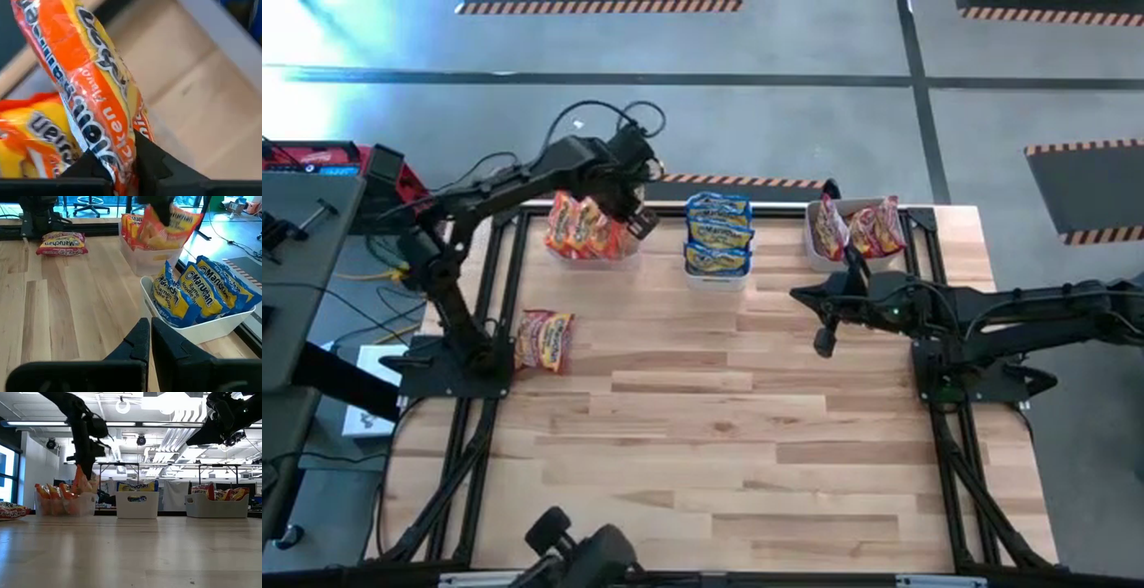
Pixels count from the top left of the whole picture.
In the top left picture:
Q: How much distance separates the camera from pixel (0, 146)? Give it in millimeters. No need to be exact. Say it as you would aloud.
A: One hundred thirty-eight millimetres.
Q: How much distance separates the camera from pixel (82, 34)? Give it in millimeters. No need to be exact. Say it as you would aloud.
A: Eighty-four millimetres.
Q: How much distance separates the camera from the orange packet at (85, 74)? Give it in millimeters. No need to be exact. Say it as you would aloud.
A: Seventy-nine millimetres.
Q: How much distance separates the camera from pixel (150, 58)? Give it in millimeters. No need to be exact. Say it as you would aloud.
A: Two hundred thirty-seven millimetres.
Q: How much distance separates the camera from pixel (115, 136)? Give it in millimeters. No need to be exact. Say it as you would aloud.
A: Seventy-five millimetres.
